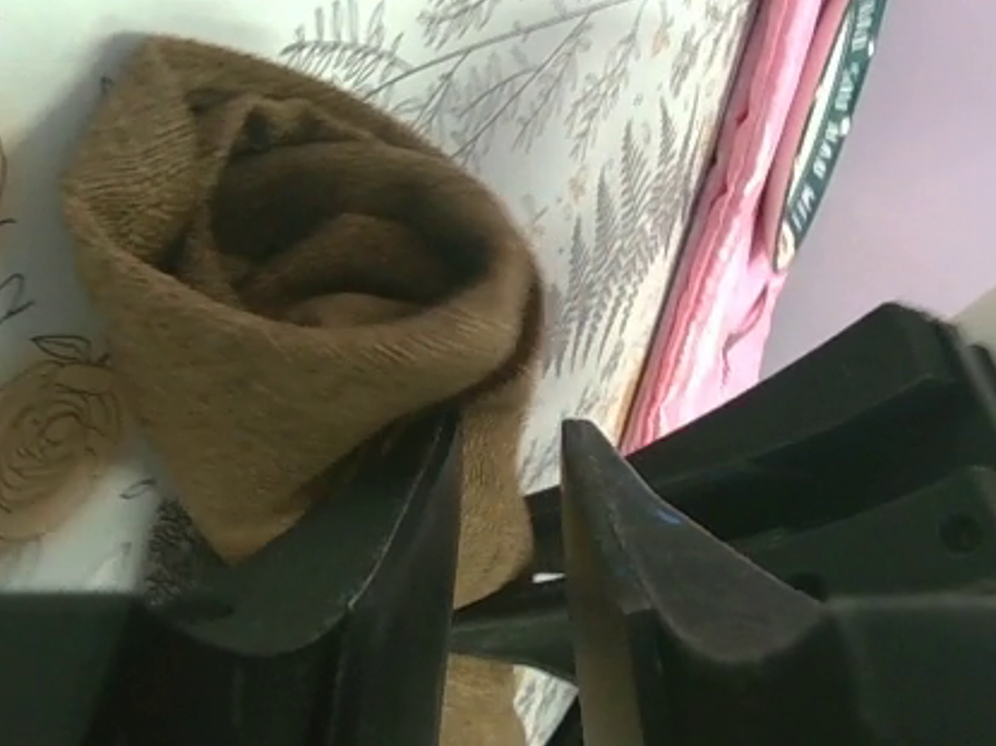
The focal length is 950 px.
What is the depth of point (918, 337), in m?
0.201
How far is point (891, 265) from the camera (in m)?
0.755
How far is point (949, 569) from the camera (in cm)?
17.4
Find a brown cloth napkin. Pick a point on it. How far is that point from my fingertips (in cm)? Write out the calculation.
Where the fingertips would meet: at (507, 434), depth ~ 14.9 cm
Brown cloth napkin: at (303, 281), depth ~ 12.6 cm
Forward = object depth - fingertip depth = 12.6 - 14.9 = -2.3 cm
Right of the fingertips ~ -2.7 cm
Down from the fingertips ~ -2.3 cm
Distance = sqrt(forward**2 + right**2 + down**2) = sqrt((-2.3)**2 + (-2.7)**2 + (-2.3)**2) = 4.2 cm
